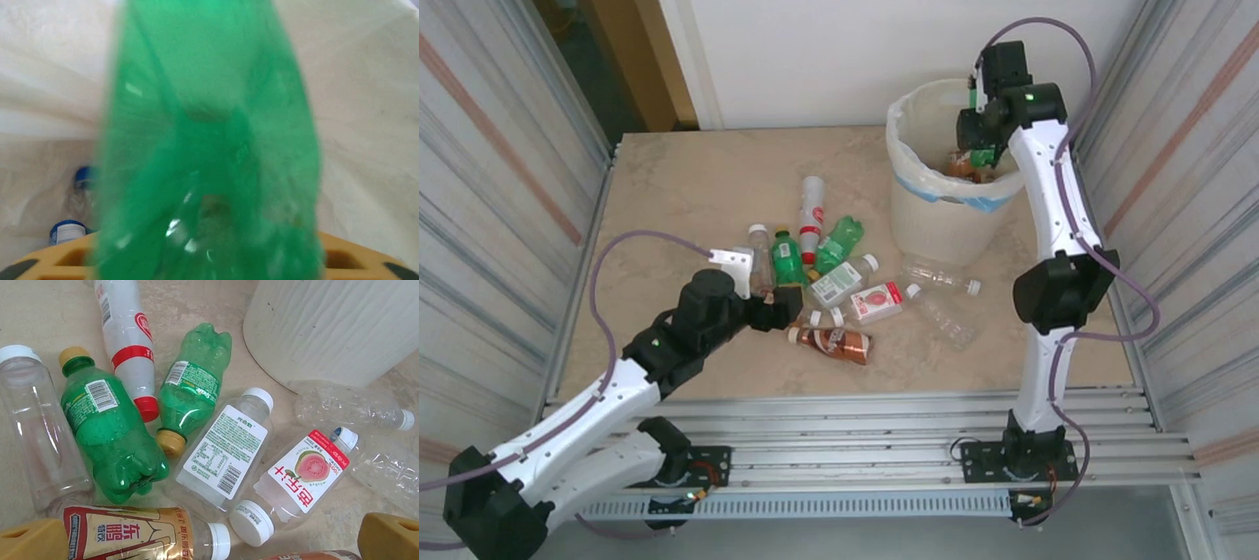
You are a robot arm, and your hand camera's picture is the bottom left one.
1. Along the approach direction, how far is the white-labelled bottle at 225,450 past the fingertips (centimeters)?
17.4 cm
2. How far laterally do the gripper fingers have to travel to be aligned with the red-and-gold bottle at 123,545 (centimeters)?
Left 5.7 cm
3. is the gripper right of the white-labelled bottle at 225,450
Nope
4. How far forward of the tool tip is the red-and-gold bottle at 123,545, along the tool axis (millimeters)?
69 mm
